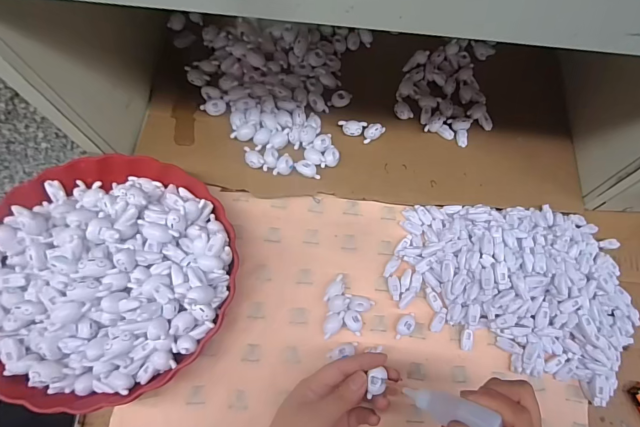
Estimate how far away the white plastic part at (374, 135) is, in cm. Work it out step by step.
Endpoints: (363, 142), (381, 125)
True span ≈ 3.2 cm
Span in the image = √((381 - 363)² + (142 - 125)²) = 25 px
Focal length ≈ 340 px
Depth = focal length · true span / span in the image = 340 · 3.2 / 25 = 43.5 cm
